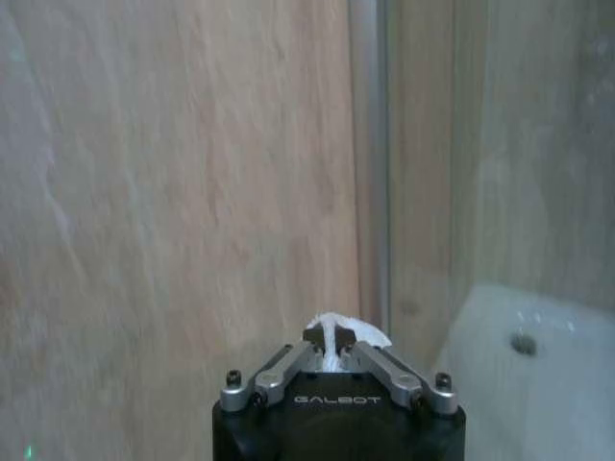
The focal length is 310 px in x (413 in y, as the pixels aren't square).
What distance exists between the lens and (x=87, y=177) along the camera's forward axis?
0.649ft

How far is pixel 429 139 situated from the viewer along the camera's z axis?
0.387 meters

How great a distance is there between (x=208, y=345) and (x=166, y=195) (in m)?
0.108

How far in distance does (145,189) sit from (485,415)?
0.457 metres

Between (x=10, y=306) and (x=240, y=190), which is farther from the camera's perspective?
(x=240, y=190)

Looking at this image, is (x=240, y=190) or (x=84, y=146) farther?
(x=240, y=190)

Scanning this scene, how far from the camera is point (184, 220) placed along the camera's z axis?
25.0 centimetres

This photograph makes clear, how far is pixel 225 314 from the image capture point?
0.291m

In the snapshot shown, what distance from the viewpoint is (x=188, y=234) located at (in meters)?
0.254

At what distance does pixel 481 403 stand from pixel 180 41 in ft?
1.576

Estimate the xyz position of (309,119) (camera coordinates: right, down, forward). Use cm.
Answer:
(-0.3, -9.8, 34.8)

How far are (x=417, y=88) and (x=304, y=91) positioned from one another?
14.4 cm

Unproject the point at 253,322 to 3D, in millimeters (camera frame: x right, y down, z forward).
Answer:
(-61, 66, 319)

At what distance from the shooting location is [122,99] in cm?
20.8

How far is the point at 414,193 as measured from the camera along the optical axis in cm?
40.6

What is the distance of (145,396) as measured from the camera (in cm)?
24.1

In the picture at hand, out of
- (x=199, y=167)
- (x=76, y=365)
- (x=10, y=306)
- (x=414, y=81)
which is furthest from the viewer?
(x=414, y=81)

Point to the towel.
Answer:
(366, 332)
